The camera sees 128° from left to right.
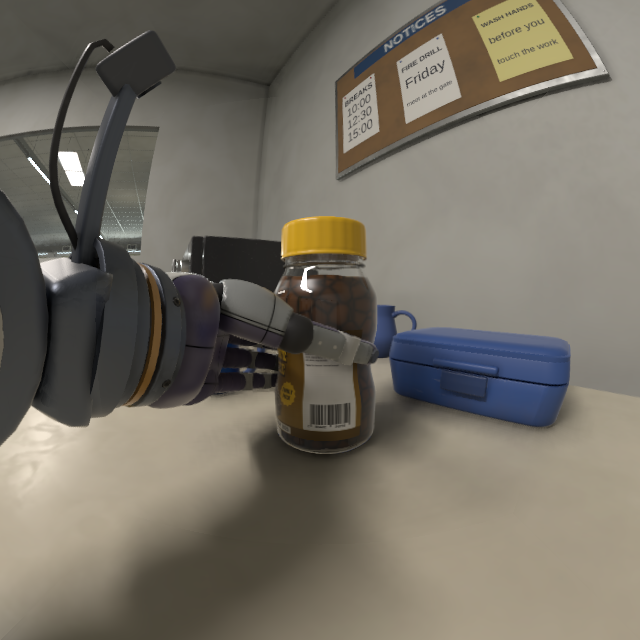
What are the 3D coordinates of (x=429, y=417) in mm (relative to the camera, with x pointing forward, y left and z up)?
(251, -106, -94)

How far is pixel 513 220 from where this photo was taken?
492 mm

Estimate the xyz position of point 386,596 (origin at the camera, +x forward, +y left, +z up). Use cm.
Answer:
(7.1, -2.6, -10.6)

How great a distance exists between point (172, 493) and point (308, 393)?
0.110 m

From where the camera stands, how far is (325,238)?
7.20 inches

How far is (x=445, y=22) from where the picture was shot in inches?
18.52

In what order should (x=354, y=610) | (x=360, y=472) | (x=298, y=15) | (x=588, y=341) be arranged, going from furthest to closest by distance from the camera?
(x=298, y=15) > (x=588, y=341) > (x=360, y=472) > (x=354, y=610)

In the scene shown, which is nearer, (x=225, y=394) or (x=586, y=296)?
(x=225, y=394)

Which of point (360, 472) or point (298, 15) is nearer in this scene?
point (360, 472)

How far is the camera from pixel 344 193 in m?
1.022

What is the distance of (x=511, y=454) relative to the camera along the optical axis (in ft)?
0.540

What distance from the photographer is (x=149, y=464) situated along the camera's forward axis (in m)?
0.153

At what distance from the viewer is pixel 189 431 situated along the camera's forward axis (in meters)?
0.212

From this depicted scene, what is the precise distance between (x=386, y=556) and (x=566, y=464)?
0.153 m

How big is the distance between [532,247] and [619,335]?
0.832 ft

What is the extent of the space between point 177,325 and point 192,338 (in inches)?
0.63

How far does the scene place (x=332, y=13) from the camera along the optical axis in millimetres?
987

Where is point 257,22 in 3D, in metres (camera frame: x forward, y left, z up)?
(1.090, 0.403, 1.920)

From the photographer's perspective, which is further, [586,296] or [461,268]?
[461,268]

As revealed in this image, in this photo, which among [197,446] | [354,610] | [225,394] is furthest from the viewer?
[225,394]

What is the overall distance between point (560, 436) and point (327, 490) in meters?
0.206

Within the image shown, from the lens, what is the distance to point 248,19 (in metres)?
1.052

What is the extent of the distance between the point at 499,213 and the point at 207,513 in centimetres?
69.7
